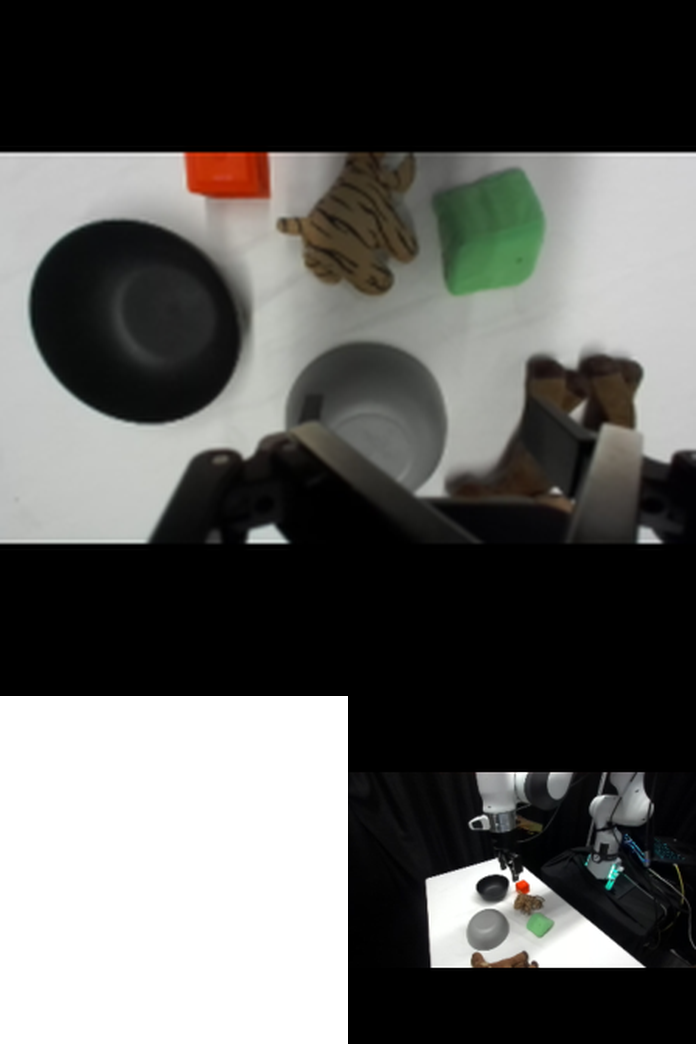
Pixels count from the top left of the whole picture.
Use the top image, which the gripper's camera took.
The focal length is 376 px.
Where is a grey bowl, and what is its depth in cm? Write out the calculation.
Location: (367, 408)
Edges: (305, 368), (444, 439)
Apparent span = sqrt((444 - 305)^2 + (439 - 368)^2) = 156 px
Real span: about 15.6 cm
Distance = focal length * real span / apparent span = 376 * 15.6 / 156 = 37.6 cm
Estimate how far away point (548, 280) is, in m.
0.375
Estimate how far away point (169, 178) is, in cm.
34.7
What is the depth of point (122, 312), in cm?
37.5
